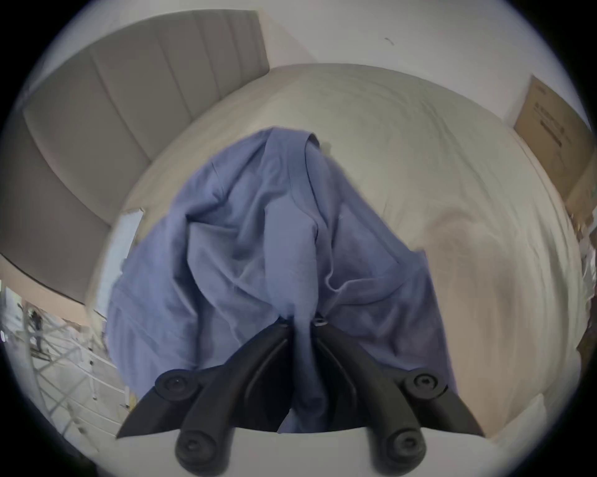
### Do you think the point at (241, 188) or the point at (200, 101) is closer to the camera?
The point at (241, 188)

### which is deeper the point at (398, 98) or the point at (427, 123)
The point at (398, 98)

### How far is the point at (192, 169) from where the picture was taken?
Approx. 0.231 meters

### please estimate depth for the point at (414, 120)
Approx. 0.244 meters

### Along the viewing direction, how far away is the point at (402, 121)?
Approx. 0.239 meters

